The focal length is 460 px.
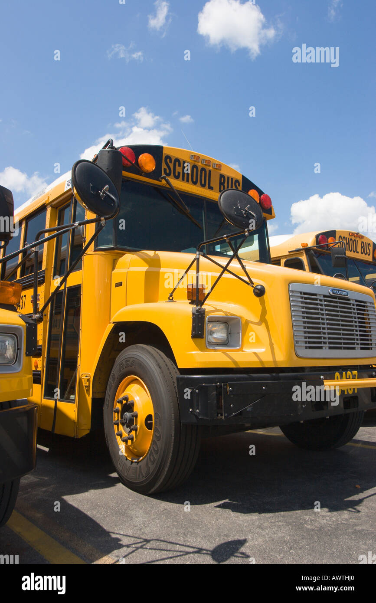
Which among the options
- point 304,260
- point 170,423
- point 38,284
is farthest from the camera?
point 304,260

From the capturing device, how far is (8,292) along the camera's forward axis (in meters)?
2.25

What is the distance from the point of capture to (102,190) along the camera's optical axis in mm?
2896

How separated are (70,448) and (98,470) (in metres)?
0.96

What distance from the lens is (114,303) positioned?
3.85m

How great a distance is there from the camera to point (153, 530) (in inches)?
104

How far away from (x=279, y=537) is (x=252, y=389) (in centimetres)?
84

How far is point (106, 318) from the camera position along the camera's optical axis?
12.8 feet

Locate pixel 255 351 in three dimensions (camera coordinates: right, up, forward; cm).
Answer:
(45, -33, 308)

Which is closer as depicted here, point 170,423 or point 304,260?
point 170,423

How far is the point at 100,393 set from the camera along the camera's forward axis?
383 cm

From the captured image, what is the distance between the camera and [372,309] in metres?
4.02

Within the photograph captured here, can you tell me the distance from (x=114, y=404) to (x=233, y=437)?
2.23 meters

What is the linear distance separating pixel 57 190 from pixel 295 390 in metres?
3.08

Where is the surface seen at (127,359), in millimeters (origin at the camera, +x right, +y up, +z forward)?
(-454, -437, 3443)

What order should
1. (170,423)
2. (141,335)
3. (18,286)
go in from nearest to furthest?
(18,286) → (170,423) → (141,335)

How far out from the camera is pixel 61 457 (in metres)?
4.35

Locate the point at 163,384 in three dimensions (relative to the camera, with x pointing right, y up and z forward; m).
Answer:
(-0.17, -0.56, 3.11)

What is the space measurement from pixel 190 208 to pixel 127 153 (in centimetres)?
76

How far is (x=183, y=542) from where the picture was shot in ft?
8.09

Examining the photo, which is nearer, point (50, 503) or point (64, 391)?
point (50, 503)

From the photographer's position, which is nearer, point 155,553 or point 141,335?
point 155,553

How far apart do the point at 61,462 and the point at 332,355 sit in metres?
2.57
